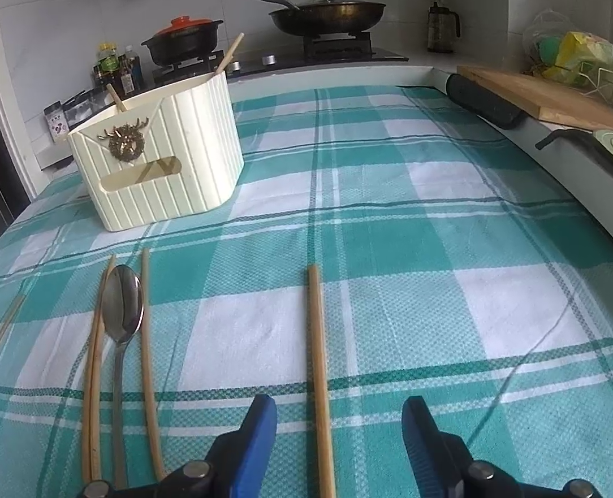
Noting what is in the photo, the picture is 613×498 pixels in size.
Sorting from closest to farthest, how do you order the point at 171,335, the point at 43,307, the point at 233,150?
1. the point at 171,335
2. the point at 43,307
3. the point at 233,150

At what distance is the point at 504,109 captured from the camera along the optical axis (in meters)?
0.381

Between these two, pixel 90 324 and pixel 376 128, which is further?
pixel 376 128

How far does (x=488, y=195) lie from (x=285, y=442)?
282mm

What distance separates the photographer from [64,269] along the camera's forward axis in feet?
1.034

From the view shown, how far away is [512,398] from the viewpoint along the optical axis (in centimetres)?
14.3

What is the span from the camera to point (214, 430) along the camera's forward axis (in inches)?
6.19

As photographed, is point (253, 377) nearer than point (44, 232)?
Yes

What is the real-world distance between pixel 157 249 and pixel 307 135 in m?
0.275

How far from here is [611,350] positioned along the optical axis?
148 millimetres

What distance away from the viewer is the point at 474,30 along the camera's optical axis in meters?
0.813

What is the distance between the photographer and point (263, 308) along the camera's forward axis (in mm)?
223

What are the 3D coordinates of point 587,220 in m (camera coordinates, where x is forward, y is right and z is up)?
(0.256, 0.267, 0.042)

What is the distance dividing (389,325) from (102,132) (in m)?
0.305

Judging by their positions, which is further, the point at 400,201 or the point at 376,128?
the point at 376,128

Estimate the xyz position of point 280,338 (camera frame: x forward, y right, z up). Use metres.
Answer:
(0.201, -0.016, -0.053)

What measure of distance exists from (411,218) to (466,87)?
0.367m

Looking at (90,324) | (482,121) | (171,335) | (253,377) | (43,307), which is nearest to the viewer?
(253,377)

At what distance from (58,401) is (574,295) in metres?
0.371

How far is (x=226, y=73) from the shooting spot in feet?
2.613

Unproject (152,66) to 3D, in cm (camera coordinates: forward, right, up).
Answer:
(113.1, -60.1, 73.5)

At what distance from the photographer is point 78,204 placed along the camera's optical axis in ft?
1.493

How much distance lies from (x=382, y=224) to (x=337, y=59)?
69.9 cm
